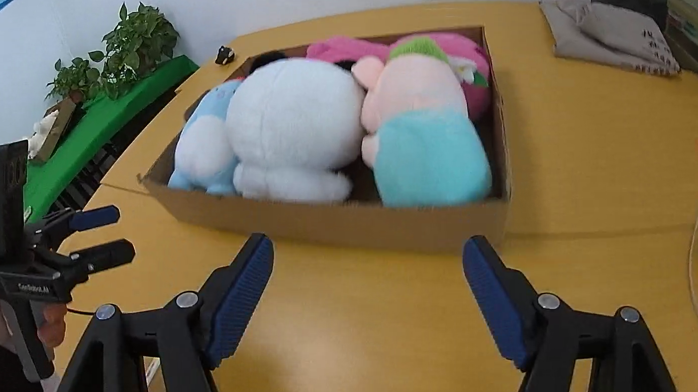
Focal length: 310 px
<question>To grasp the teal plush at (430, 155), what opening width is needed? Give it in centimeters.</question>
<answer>Around 8.9 centimeters, I'd say.</answer>
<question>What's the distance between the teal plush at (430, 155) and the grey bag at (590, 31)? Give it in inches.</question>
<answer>Close to 21.2 inches.</answer>
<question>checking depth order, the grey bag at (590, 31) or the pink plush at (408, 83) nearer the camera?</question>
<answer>Pretty sure it's the pink plush.</answer>
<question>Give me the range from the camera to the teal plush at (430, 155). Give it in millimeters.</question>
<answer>About 230 millimeters.</answer>
